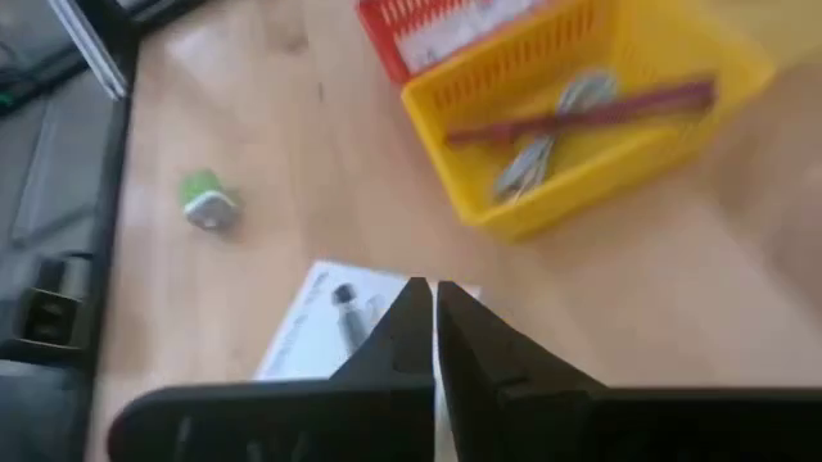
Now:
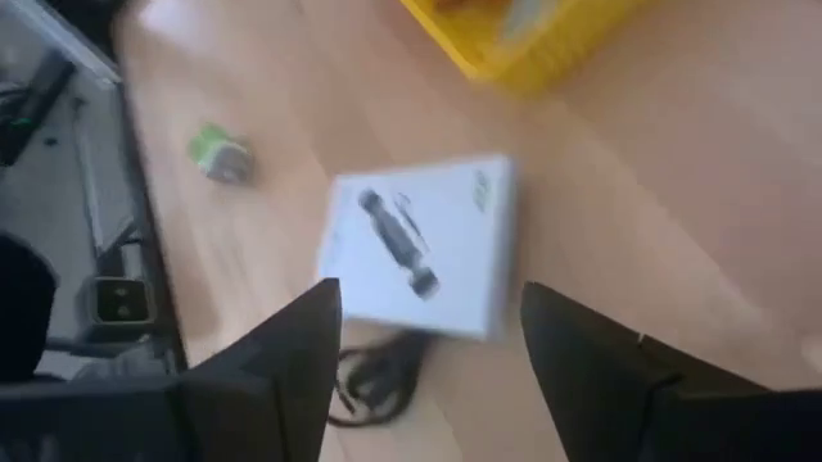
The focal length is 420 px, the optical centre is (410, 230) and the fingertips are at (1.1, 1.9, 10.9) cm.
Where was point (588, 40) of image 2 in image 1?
[564, 212]
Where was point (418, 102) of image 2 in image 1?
[409, 212]
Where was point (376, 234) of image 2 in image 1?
[341, 327]
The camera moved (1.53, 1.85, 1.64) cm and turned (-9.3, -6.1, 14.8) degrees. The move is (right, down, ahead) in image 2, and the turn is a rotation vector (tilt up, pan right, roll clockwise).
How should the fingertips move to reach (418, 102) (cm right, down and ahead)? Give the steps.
Same point in image 1: (409, 212)
Lens distortion: small
With the camera's turn undone = (409, 212) rotated by (9.3, 6.1, -14.8) degrees = (440, 138)
Parallax in y = 138 - 102 = 36 px
Pixels from centre = 138 - 230 = -92 px
Depth = (focal length * move down - pixels from centre * move ahead) / parallax = (420 * 1.85 - (-92) * 1.64) / 36 = (777 - (-150.88)) / 36 = 927.88 / 36 = 25.8 cm
Right of the camera = (x - centre x) * depth / focal length = (418 - 410) * 25.8 / 420 = 0.5 cm
Down from the camera = (y - centre y) * depth / focal length = (102 - 230) * 25.8 / 420 = -7.9 cm
Offset = (right, down, depth) - fingertips = (0.5, -7.9, 25.8) - (1.1, 1.9, 10.9) = (-0.6, -9.8, 14.9) cm
Would closing now pinch that exact spot? no
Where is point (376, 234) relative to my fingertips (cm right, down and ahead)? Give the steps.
Same point in image 1: (341, 327)
Lens distortion: small
With the camera's turn undone = (341, 327) rotated by (9.3, 6.1, -14.8) degrees = (405, 265)
Parallax in y = 265 - 234 = 31 px
Pixels from centre = 265 - 230 = 35 px
Depth = (focal length * move down - pixels from centre * move ahead) / parallax = (420 * 1.85 - 35 * 1.64) / 31 = (777 - 57.4) / 31 = 719.6 / 31 = 23.2 cm
Right of the camera = (x - centre x) * depth / focal length = (376 - 410) * 23.2 / 420 = -1.9 cm
Down from the camera = (y - centre y) * depth / focal length = (234 - 230) * 23.2 / 420 = 0.2 cm
Offset = (right, down, depth) - fingertips = (-1.9, 0.2, 23.2) - (1.1, 1.9, 10.9) = (-3.0, -1.7, 12.3) cm
Would closing now pinch that exact spot? no
